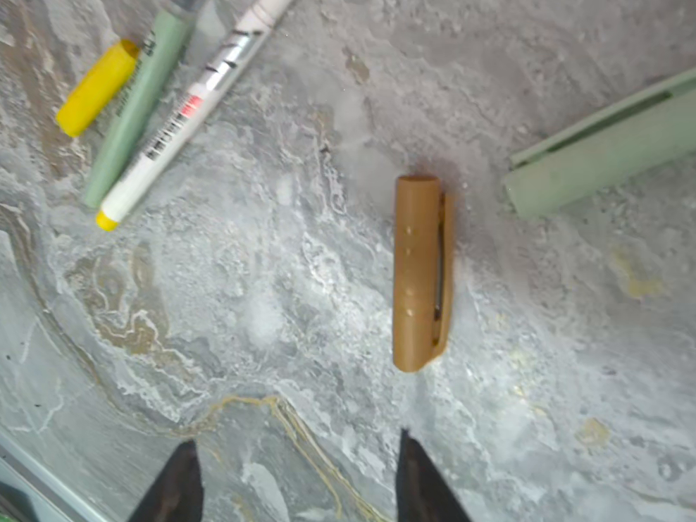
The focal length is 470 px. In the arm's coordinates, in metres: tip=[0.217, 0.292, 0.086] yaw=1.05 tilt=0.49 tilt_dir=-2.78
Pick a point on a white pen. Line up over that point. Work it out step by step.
White pen: at (206, 84)
Spot straight below the gripper: (372, 318)
Offset right in the image ≈ -0.055 m
Offset up in the image ≈ 0.073 m
Image right, in the arm's axes = (cos(yaw), sin(yaw)) = (cos(1.05), sin(1.05)) = (0.498, 0.867)
Image up, in the arm's axes = (-sin(yaw), cos(yaw)) = (-0.867, 0.498)
Move = offset right × image right + offset up × image up = -0.055 × (0.498, 0.867) + 0.073 × (-0.867, 0.498) = (-0.091, -0.011) m
Goal = tip + move = (0.217, 0.292) + (-0.091, -0.011) = (0.126, 0.281) m
Length of the move = √((-0.091)² + (-0.011)²) = 0.092 m
Already lined up (within 0.02 m)? 0.092 ≥ 0.02, so no
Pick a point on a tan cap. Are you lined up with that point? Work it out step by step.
Tan cap: at (419, 275)
Spot straight below the gripper: (372, 318)
Offset right in the image ≈ 0.016 m
Offset up in the image ≈ 0.020 m
Image right, in the arm's axes = (cos(yaw), sin(yaw)) = (cos(1.05), sin(1.05)) = (0.498, 0.867)
Image up, in the arm's axes = (-sin(yaw), cos(yaw)) = (-0.867, 0.498)
Move = offset right × image right + offset up × image up = 0.016 × (0.498, 0.867) + 0.020 × (-0.867, 0.498) = (-0.009, 0.024) m
Goal = tip + move = (0.217, 0.292) + (-0.009, 0.024) = (0.208, 0.316) m
Length of the move = √((-0.009)² + 0.024²) = 0.026 m
Lined up (within 0.02 m)? 0.026 ≥ 0.02, so no
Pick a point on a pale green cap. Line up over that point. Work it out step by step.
Pale green cap: at (639, 139)
Spot straight below the gripper: (372, 318)
Offset right in the image ≈ 0.069 m
Offset up in the image ≈ 0.059 m
Image right, in the arm's axes = (cos(yaw), sin(yaw)) = (cos(1.05), sin(1.05)) = (0.498, 0.867)
Image up, in the arm's axes = (-sin(yaw), cos(yaw)) = (-0.867, 0.498)
Move = offset right × image right + offset up × image up = 0.069 × (0.498, 0.867) + 0.059 × (-0.867, 0.498) = (-0.017, 0.089) m
Goal = tip + move = (0.217, 0.292) + (-0.017, 0.089) = (0.200, 0.381) m
Length of the move = √((-0.017)² + 0.089²) = 0.091 m
Already lined up (within 0.02 m)? 0.091 ≥ 0.02, so no
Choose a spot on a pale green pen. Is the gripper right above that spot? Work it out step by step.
Pale green pen: at (148, 91)
Spot straight below the gripper: (372, 318)
Offset right in the image ≈ -0.079 m
Offset up in the image ≈ 0.072 m
Image right, in the arm's axes = (cos(yaw), sin(yaw)) = (cos(1.05), sin(1.05)) = (0.498, 0.867)
Image up, in the arm's axes = (-sin(yaw), cos(yaw)) = (-0.867, 0.498)
Move = offset right × image right + offset up × image up = -0.079 × (0.498, 0.867) + 0.072 × (-0.867, 0.498) = (-0.102, -0.033) m
Goal = tip + move = (0.217, 0.292) + (-0.102, -0.033) = (0.115, 0.259) m
Length of the move = √((-0.102)² + (-0.033)²) = 0.107 m
Lined up (within 0.02 m)? 0.107 ≥ 0.02, so no
